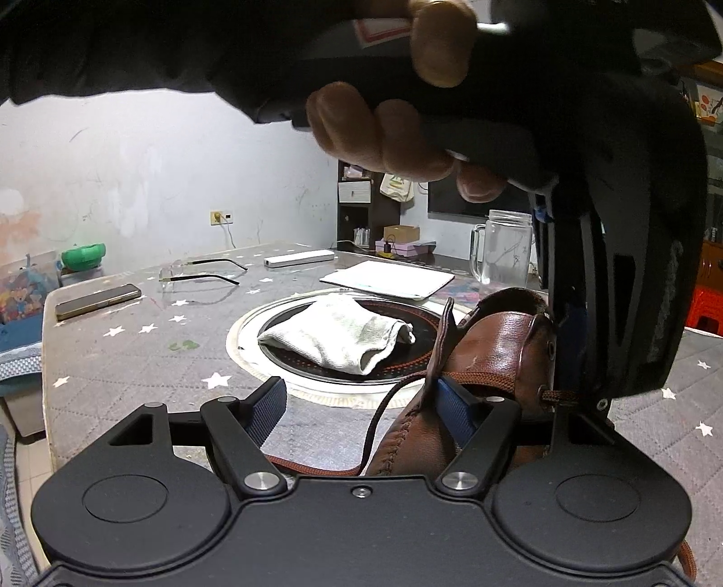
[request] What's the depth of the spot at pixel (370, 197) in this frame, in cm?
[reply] Estimated at 255.8 centimeters.
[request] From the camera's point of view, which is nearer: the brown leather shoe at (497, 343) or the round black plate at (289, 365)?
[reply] It looks like the brown leather shoe is nearer.
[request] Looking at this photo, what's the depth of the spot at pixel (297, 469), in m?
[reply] Around 0.183 meters.
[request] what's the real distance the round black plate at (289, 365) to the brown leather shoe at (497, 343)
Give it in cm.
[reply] Estimated: 20.2 centimeters.
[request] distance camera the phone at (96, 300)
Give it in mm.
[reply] I'd estimate 427 millimeters.
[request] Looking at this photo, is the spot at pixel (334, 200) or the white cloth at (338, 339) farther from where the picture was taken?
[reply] The spot at pixel (334, 200) is farther.
